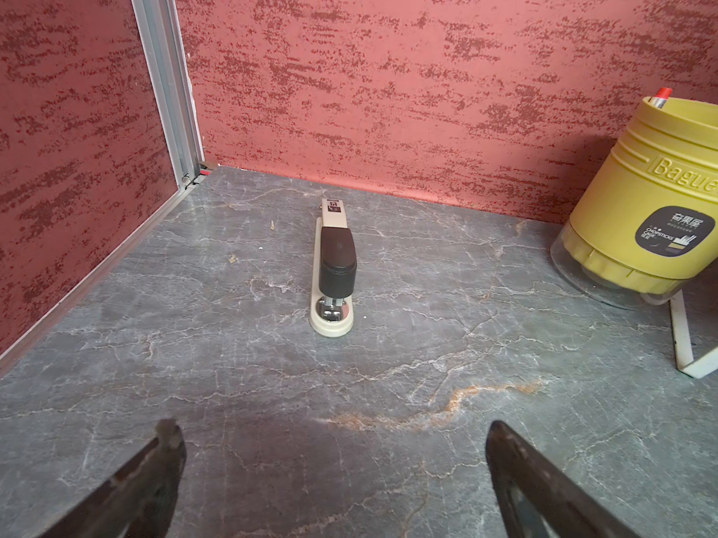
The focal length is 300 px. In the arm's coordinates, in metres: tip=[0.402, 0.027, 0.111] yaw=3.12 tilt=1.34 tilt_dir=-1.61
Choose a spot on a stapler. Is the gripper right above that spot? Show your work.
Stapler: at (334, 270)
Spot straight below the gripper: (315, 530)
Offset right in the image ≈ 0.005 m
Offset up in the image ≈ 0.126 m
Image right, in the arm's axes = (cos(yaw), sin(yaw)) = (cos(3.12), sin(3.12)) = (-1.000, 0.022)
Image up, in the arm's axes = (-sin(yaw), cos(yaw)) = (-0.022, -1.000)
Move = offset right × image right + offset up × image up = 0.005 × (-1.000, 0.022) + 0.126 × (-0.022, -1.000) = (-0.008, -0.126) m
New position = tip + move = (0.402, 0.027) + (-0.008, -0.126) = (0.394, -0.099) m
Distance to move = √((-0.008)² + (-0.126)²) = 0.126 m
Lined up (within 0.02 m)? 0.126 ≥ 0.02, so no
